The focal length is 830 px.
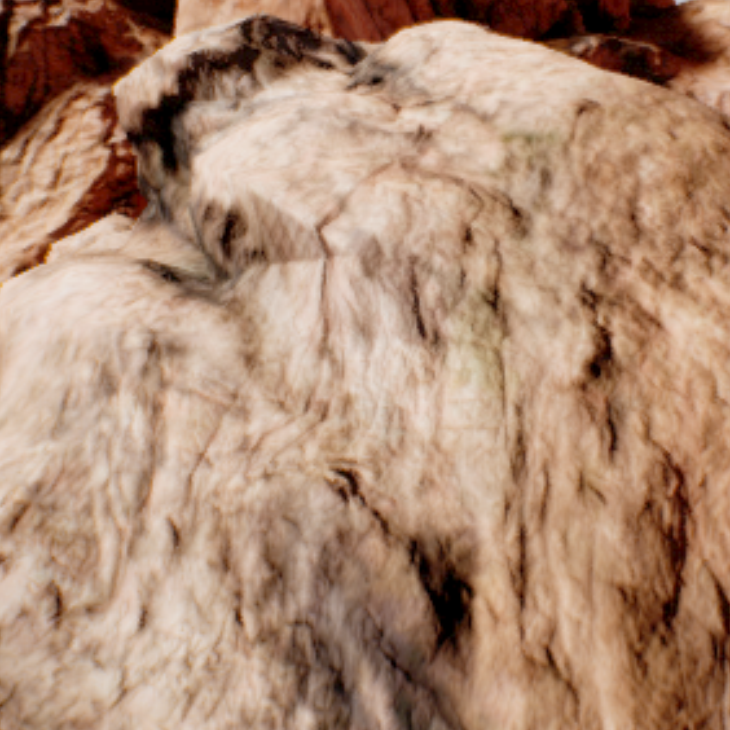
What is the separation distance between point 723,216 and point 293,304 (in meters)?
1.23

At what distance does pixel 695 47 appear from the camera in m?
41.6

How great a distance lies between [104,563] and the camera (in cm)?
229

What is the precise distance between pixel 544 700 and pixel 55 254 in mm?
5270

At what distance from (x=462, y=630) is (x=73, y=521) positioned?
1.13m

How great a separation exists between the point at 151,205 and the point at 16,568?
2.78 metres

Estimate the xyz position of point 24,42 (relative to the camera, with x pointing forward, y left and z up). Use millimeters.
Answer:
(33731, 14219, 13639)

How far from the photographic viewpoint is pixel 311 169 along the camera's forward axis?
8.44 ft

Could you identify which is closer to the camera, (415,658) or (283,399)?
(415,658)

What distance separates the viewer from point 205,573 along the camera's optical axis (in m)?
2.10

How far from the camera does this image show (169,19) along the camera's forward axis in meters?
38.2

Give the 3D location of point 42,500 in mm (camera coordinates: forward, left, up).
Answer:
(2368, 842, -327)

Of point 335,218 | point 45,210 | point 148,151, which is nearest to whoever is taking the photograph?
point 335,218

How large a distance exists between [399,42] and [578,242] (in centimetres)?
182

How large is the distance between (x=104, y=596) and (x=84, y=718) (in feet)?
1.11

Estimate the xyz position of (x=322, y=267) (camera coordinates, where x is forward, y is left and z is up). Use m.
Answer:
(2.40, 0.12, 0.30)

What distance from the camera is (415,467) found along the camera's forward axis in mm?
2013

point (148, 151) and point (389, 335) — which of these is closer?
point (389, 335)

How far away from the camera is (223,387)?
2.39m

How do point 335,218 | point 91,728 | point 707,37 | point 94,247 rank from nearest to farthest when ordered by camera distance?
1. point 91,728
2. point 335,218
3. point 94,247
4. point 707,37

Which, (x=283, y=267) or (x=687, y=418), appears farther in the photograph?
(x=283, y=267)

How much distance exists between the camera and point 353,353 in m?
2.25

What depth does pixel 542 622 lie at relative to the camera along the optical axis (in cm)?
175
